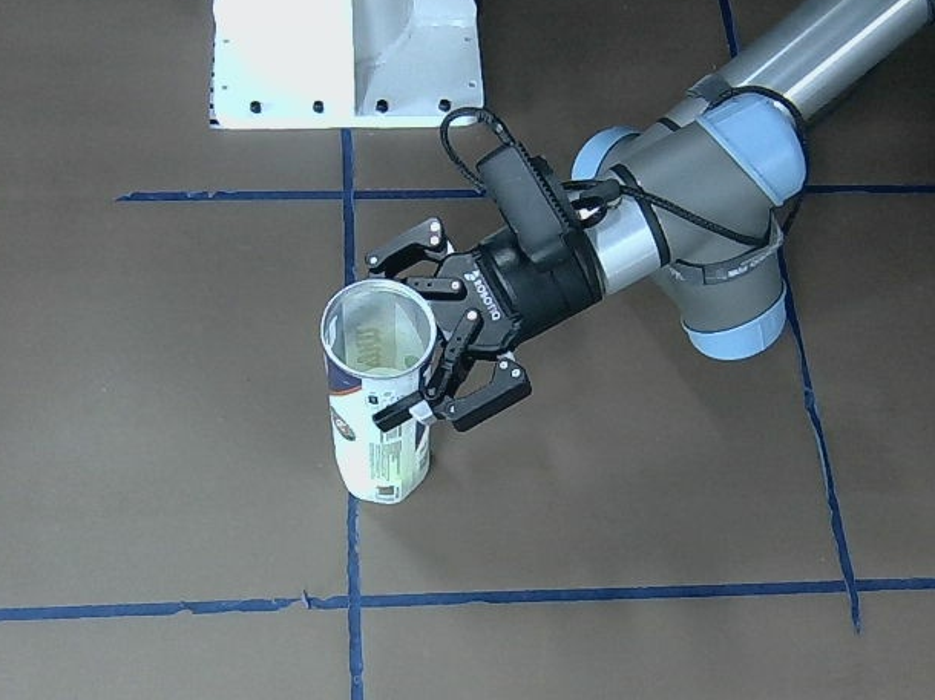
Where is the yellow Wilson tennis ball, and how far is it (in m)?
(371, 343), 0.765 m
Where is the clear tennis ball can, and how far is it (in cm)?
(379, 336), 76.2 cm
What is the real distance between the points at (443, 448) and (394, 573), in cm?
11.8
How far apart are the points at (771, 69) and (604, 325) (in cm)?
25.0
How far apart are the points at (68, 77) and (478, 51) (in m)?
0.406
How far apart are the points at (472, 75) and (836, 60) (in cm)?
36.9
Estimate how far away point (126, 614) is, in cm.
82.0
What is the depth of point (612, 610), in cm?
84.3
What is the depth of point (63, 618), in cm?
81.8
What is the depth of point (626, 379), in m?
0.927
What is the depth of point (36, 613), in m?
0.819
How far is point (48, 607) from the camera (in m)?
0.820
